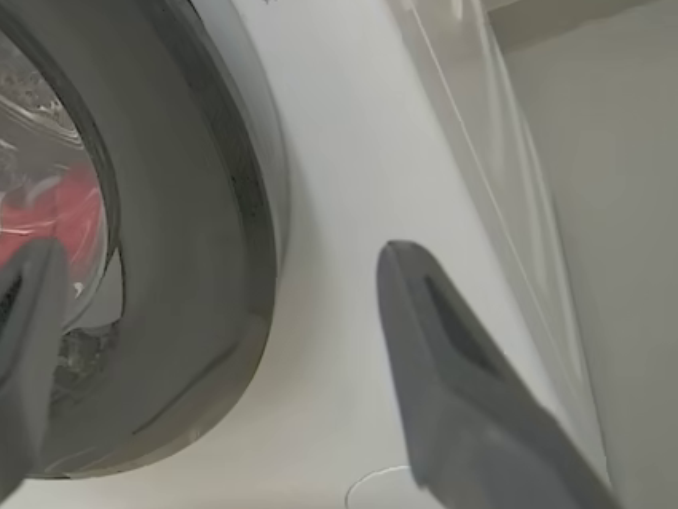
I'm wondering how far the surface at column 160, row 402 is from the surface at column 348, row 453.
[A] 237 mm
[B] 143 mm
B
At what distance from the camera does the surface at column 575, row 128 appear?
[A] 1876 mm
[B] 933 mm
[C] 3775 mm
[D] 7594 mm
B
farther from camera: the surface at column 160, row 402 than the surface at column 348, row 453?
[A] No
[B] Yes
A
